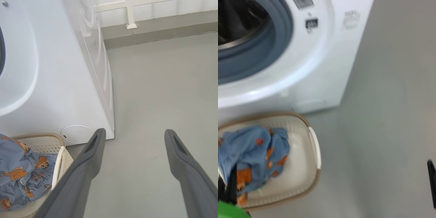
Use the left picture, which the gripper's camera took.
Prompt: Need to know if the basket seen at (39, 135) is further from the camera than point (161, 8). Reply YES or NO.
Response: NO

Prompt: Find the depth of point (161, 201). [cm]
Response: 37.8

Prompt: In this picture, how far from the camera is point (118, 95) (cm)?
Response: 69.2

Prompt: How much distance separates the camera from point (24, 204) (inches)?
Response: 17.4

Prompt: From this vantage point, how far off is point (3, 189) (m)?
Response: 0.475

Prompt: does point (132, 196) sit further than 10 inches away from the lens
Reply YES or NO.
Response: YES

